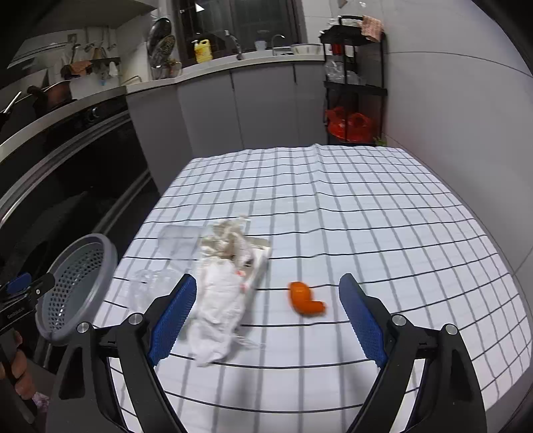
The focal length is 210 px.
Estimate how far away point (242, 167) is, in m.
0.50
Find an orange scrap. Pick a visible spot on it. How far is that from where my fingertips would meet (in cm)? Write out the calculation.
Where the fingertips would meet: at (269, 284), depth ≈ 12.9 cm
Orange scrap: at (305, 299), depth ≈ 20.1 cm
Forward = object depth - fingertip depth = 20.1 - 12.9 = 7.2 cm
Right of the fingertips ≈ 3.8 cm
Down from the fingertips ≈ 3.8 cm
Total distance = √(forward² + right² + down²) = √(7.2² + 3.8² + 3.8²) = 9.0 cm
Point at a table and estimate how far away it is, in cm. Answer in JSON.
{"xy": [333, 207], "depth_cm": 33.9}
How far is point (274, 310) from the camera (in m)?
0.21
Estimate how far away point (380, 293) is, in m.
0.21
